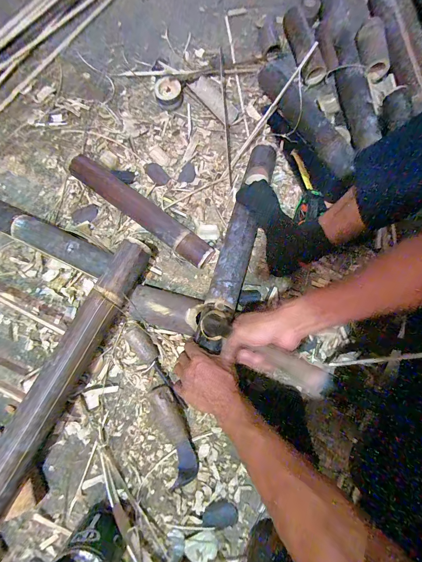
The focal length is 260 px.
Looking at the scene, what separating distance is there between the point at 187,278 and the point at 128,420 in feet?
1.086

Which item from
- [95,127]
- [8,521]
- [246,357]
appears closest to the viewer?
[246,357]

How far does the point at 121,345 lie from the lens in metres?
0.569

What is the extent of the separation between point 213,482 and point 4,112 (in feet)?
3.420

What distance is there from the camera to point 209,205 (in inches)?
25.71

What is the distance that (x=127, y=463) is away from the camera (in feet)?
1.733

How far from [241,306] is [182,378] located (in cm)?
22.8

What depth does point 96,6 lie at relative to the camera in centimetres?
77.2

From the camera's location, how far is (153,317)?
1.792 ft

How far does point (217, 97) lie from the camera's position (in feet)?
2.335

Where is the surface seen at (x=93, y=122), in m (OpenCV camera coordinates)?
(-0.311, -0.421, 0.687)

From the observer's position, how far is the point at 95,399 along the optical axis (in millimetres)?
545

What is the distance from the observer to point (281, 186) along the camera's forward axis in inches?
26.62

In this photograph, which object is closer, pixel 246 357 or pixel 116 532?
pixel 246 357

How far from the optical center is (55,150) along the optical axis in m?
0.674

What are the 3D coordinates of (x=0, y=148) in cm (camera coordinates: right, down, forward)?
(-54.2, -34.3, 66.6)

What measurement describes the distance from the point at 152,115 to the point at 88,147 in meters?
0.192

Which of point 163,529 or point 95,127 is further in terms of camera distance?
point 95,127

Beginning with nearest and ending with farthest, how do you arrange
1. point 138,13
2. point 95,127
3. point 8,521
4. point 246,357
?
point 246,357 < point 8,521 < point 95,127 < point 138,13

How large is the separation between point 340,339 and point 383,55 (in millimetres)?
796

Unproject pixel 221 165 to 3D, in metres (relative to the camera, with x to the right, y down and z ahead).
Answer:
(0.029, -0.308, 0.688)

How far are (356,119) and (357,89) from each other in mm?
82

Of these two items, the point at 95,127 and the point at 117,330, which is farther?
the point at 95,127
